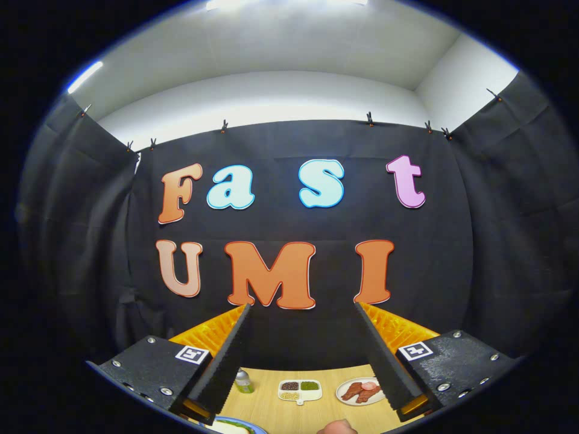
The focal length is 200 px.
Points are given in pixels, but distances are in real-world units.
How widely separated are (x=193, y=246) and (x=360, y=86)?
1822 millimetres

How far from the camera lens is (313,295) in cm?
68.0

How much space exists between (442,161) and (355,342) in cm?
104.0

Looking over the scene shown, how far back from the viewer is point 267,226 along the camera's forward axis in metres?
0.784

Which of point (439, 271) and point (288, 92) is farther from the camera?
point (288, 92)

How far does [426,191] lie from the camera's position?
2.402 ft

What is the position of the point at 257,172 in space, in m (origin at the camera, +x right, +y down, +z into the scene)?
(-0.146, -0.233, 0.878)

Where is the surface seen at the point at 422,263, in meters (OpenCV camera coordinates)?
(0.546, 0.215, 0.663)

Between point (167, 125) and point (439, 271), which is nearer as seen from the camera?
point (439, 271)

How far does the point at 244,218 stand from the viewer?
81.1 centimetres

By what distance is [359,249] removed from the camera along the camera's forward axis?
0.705 metres

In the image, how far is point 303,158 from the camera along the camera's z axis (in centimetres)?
86.0

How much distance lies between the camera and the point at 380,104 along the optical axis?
1.208m

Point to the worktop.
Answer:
(274,410)

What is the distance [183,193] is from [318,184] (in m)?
0.665

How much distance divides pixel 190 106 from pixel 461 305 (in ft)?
8.082

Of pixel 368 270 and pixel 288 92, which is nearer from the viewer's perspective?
pixel 368 270

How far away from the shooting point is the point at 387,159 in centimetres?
79.2
